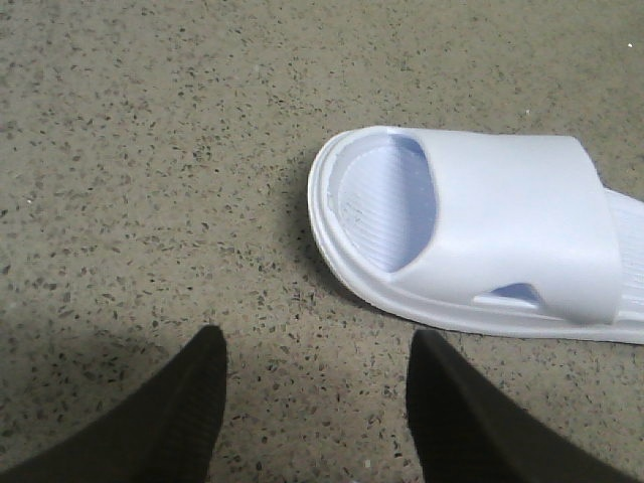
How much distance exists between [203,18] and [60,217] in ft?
0.446

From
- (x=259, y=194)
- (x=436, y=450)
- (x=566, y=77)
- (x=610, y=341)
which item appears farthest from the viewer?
(x=566, y=77)

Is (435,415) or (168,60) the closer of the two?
(435,415)

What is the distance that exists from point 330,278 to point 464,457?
5.37 inches

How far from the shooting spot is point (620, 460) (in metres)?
0.225

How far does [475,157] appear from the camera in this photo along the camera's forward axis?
21.7 centimetres

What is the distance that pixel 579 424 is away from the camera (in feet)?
0.743

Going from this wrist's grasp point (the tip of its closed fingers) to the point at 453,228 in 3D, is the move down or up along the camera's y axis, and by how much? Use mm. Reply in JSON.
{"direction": "up", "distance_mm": 30}

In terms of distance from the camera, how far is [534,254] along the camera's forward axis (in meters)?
0.197

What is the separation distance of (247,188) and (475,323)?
116 mm

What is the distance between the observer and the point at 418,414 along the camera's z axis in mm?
106

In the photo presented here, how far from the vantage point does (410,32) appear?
328 millimetres

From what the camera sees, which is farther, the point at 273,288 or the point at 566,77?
the point at 566,77

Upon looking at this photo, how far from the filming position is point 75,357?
0.164 metres

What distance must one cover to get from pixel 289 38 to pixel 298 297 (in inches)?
6.07

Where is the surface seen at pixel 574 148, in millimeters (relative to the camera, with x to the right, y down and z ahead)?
(117, -34, 233)

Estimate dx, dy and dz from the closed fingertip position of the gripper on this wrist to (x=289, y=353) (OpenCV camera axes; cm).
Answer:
(-1.2, 1.8, 7.6)

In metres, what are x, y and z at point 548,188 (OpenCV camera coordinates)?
(0.097, -0.014, 0.214)

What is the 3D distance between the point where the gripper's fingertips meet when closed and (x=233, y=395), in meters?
0.074

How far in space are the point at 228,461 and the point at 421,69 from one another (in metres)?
0.246

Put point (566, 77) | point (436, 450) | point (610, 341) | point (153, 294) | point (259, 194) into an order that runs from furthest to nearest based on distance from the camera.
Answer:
point (566, 77)
point (610, 341)
point (259, 194)
point (153, 294)
point (436, 450)

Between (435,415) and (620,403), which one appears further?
(620,403)

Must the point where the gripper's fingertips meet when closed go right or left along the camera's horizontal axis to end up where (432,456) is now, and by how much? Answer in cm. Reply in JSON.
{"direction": "right", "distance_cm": 2.2}

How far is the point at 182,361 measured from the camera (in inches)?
3.62

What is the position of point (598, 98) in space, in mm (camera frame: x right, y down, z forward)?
(208, -93, 378)

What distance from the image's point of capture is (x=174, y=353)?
176 millimetres

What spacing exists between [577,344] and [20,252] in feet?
0.815
